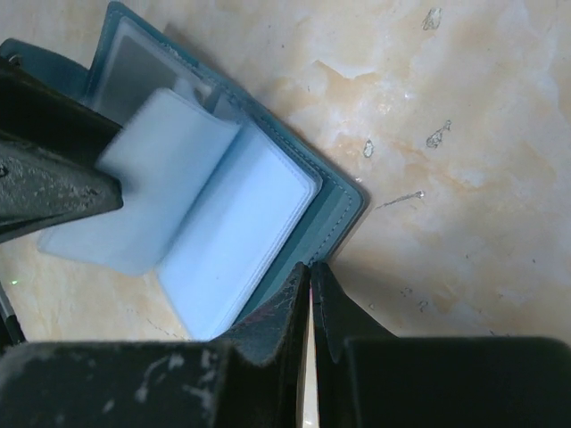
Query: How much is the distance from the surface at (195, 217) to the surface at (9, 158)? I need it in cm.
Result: 7.0 cm
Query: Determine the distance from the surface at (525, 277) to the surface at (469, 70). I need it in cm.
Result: 6.6 cm
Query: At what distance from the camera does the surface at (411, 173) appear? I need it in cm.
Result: 12.9 cm
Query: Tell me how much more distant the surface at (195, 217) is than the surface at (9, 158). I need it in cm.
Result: 4.7 cm
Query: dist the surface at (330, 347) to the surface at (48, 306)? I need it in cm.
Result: 29.5 cm
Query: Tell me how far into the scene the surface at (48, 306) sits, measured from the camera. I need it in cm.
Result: 30.0 cm
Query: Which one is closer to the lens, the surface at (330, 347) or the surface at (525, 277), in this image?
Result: The surface at (330, 347)
